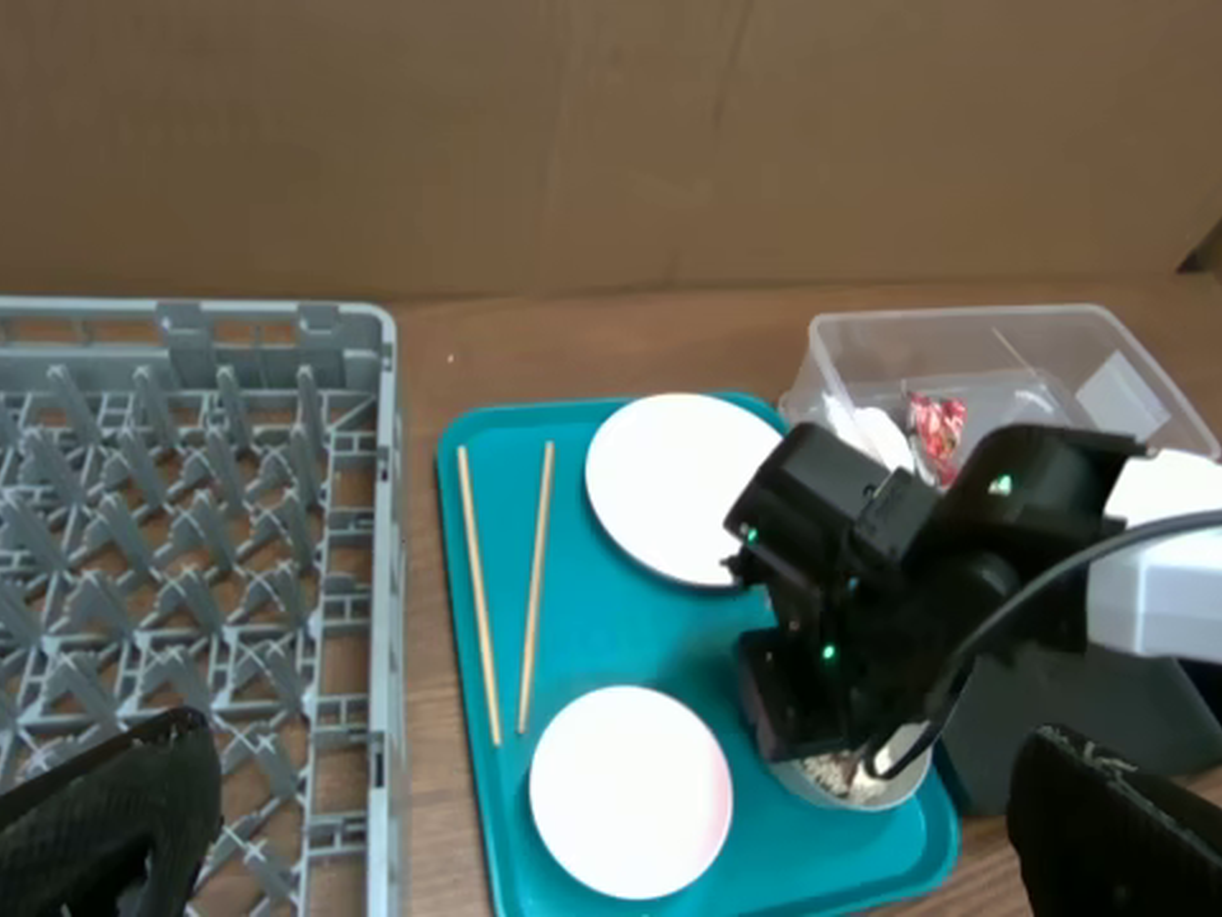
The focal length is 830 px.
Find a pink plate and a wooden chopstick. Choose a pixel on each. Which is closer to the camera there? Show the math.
Pink plate: at (630, 767), depth ~ 50.8 cm
Wooden chopstick: at (528, 663), depth ~ 56.6 cm
Comparison: 50.8 < 56.6
Answer: pink plate
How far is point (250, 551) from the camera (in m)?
0.576
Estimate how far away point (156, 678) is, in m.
0.504
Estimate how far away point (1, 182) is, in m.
0.598
